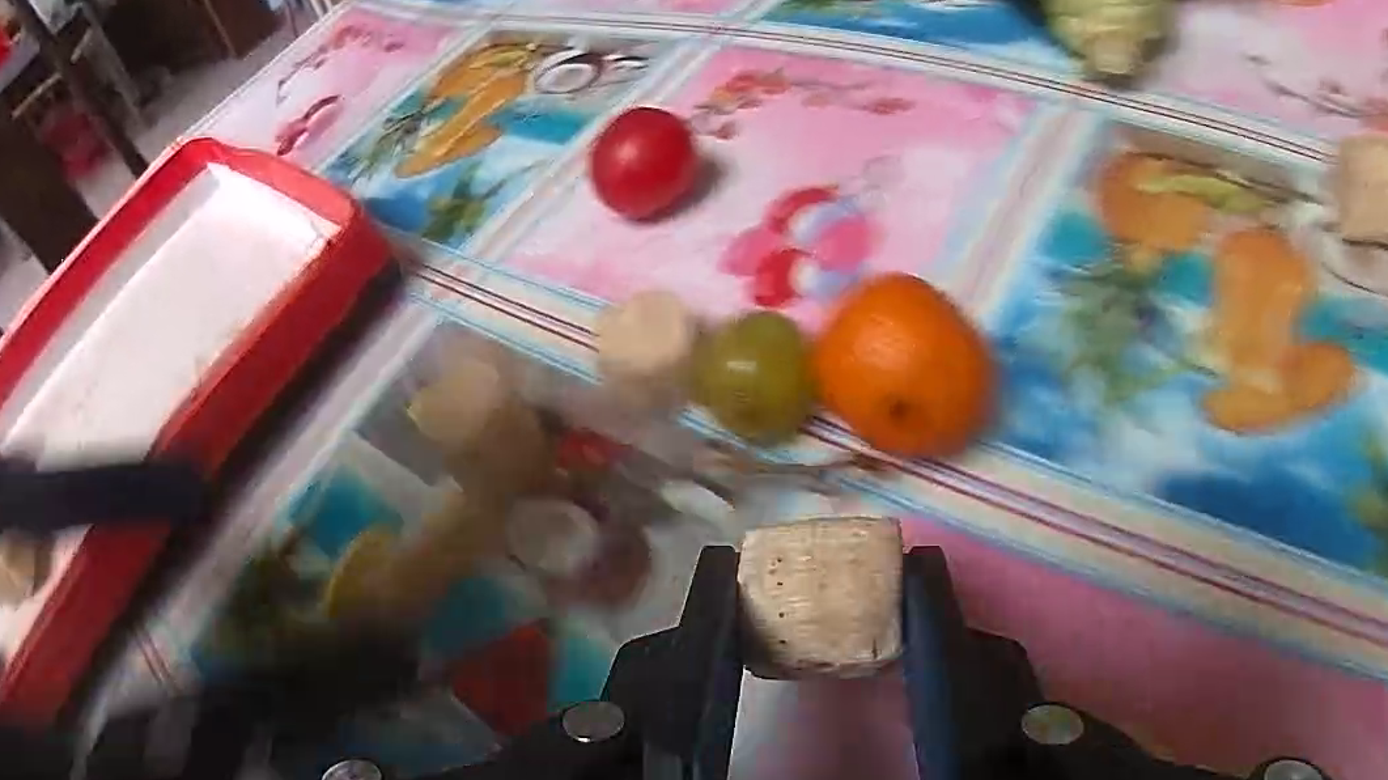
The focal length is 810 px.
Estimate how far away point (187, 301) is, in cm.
24.9
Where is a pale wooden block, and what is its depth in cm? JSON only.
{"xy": [648, 340], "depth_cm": 17.0}
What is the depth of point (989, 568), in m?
0.14
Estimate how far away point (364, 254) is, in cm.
20.8
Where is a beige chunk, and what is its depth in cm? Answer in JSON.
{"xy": [815, 583], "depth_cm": 10.5}
